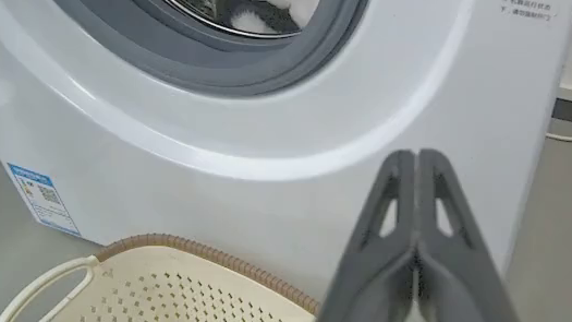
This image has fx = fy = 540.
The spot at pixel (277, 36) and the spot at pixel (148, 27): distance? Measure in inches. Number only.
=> 4.7
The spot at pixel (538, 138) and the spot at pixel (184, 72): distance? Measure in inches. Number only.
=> 12.2
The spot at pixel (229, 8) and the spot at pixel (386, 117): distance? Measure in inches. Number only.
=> 10.6
